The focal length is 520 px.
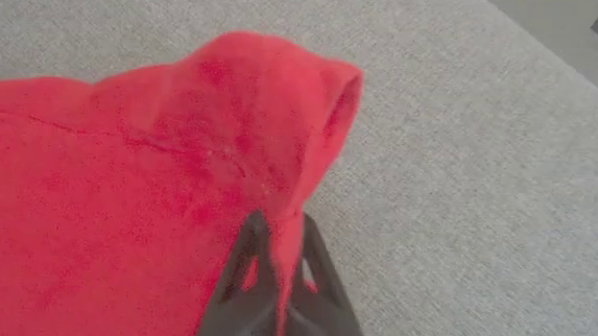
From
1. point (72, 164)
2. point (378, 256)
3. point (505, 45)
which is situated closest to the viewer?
point (72, 164)

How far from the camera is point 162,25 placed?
10.58 inches

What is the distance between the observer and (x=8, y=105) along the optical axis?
0.214 metres

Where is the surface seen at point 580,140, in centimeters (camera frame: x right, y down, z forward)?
(15.4, -1.5, 29.3)

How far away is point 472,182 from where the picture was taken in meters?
0.267

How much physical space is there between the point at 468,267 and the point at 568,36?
61.6cm

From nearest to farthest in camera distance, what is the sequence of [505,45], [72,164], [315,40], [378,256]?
[72,164] → [378,256] → [315,40] → [505,45]

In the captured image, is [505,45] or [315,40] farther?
[505,45]

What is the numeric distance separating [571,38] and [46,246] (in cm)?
75.2

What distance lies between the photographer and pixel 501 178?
27.1cm

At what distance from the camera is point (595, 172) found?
28.5 centimetres

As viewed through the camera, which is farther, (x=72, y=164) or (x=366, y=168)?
(x=366, y=168)

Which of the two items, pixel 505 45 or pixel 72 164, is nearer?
pixel 72 164

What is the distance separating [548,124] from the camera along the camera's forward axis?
29.1 cm

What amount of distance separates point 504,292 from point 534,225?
0.039 m

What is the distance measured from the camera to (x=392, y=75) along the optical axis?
28.0 cm

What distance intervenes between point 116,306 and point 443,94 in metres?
0.194

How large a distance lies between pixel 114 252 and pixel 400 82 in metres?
0.168

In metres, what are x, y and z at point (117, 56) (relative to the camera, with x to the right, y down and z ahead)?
(-0.093, -0.057, 0.260)

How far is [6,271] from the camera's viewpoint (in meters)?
0.200

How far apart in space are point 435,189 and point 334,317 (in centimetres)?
19.4

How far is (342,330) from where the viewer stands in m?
0.076

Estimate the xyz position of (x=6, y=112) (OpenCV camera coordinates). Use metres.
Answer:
(-0.127, -0.024, 0.215)
